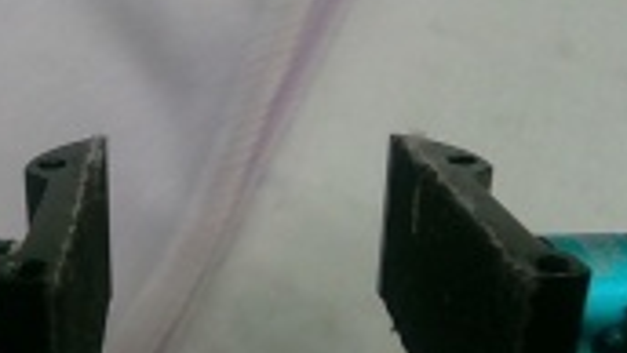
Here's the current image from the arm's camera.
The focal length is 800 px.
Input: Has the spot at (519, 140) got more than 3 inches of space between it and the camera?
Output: yes
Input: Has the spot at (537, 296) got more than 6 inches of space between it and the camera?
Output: no
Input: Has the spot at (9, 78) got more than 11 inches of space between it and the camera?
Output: no
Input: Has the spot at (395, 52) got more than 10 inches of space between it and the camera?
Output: no
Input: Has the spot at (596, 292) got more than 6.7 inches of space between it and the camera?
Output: no
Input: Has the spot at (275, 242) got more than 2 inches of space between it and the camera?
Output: yes
